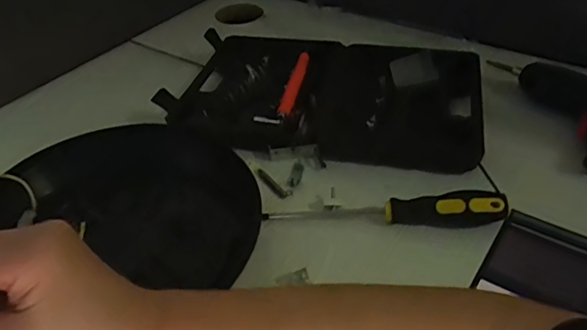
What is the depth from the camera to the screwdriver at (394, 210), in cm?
44.1
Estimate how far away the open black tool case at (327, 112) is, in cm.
57.9
